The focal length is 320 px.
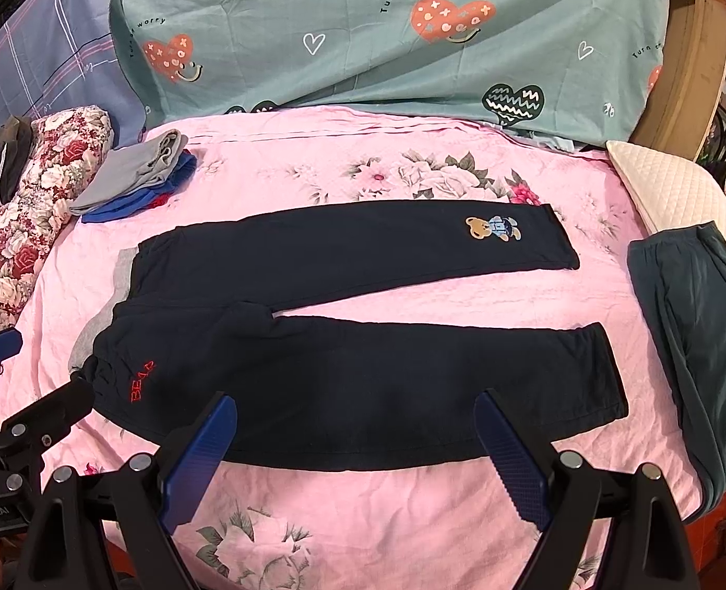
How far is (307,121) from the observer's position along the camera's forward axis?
0.570 metres

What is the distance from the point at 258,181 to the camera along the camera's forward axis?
0.495 m

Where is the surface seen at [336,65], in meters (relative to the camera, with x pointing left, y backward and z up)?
(0.049, -0.512, 0.448)

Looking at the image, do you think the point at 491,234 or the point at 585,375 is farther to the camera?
the point at 491,234

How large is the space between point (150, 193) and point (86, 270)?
0.177 meters

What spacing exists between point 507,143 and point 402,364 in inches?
20.46

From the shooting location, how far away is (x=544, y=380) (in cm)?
30.1

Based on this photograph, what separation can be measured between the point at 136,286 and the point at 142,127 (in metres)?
0.482

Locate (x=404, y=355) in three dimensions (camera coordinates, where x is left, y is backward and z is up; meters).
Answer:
(-0.042, -0.319, -0.060)

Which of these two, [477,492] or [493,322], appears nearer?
[477,492]

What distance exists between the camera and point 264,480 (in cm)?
24.4

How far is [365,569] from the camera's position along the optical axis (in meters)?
0.193

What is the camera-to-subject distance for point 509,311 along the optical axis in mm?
360

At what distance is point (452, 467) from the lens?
253mm

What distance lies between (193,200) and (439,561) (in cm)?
59.6

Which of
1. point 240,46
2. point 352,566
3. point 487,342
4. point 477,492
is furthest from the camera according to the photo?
point 240,46

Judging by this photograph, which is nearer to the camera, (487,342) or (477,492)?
(477,492)

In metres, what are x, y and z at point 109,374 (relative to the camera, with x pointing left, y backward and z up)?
(0.297, -0.283, -0.090)

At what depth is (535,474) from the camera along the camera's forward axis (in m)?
0.065

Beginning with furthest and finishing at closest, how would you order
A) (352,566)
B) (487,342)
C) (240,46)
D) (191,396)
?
(240,46)
(487,342)
(191,396)
(352,566)

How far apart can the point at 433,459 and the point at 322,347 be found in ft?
0.504

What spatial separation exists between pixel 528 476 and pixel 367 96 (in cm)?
67.5

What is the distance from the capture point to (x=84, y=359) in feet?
0.945
